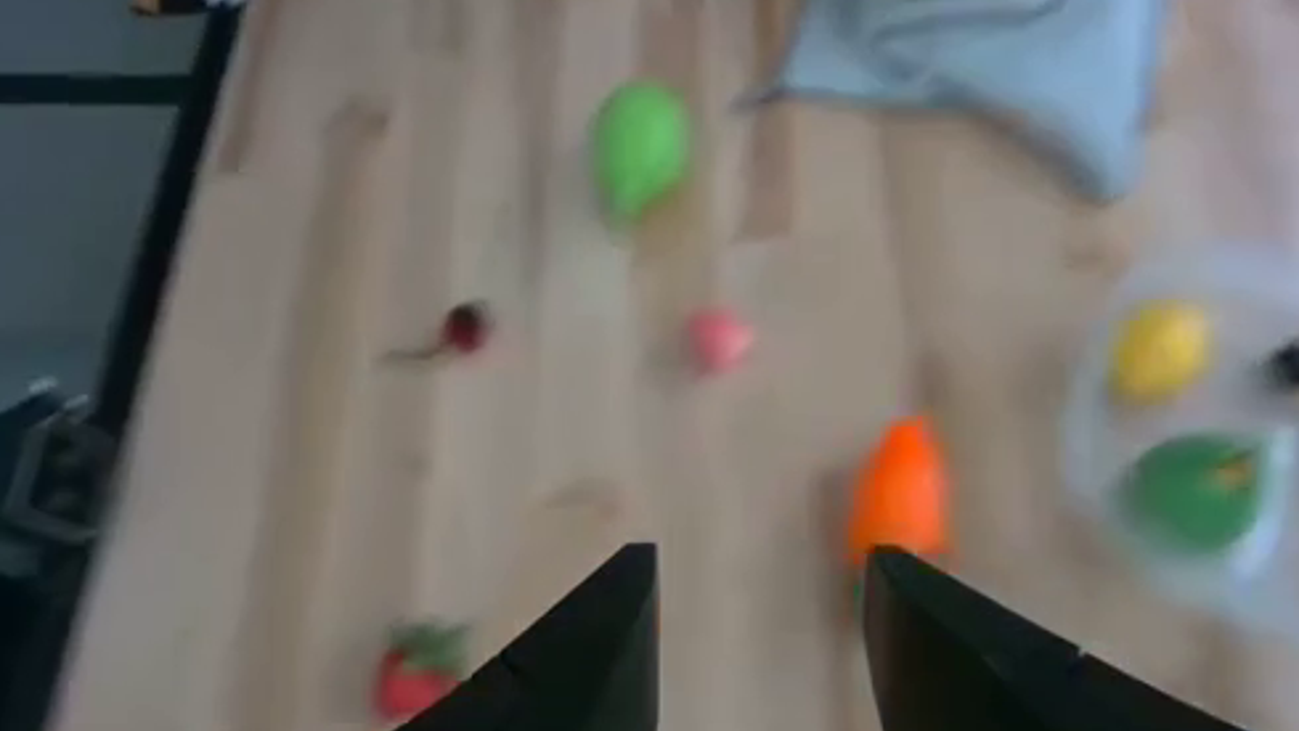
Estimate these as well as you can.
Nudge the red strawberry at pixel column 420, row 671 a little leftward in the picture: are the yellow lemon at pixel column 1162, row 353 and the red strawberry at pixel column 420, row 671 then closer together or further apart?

further apart

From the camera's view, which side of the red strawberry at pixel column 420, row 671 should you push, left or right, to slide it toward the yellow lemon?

left

